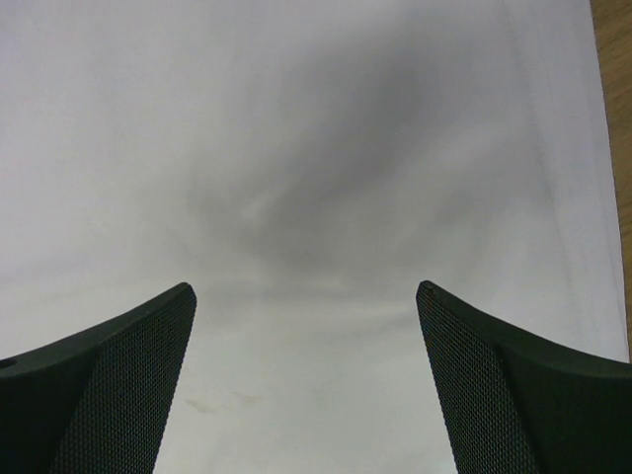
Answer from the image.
**Could you estimate how far the surface at column 282, row 63 is from the camera in inches?**
About 6 inches.

**For the surface at column 467, row 44 and the surface at column 340, row 368, which is farther from the camera?**
The surface at column 340, row 368.

**Please report the distance between the lens and the surface at column 39, row 152. Report lengths in inches.**
About 7 inches.

**Give the depth of the surface at column 580, row 113 relative to the camera. Report lengths in inches.**
About 6 inches.

**So is the surface at column 266, row 127 further from the camera than 3 inches, would you say?**
Yes.

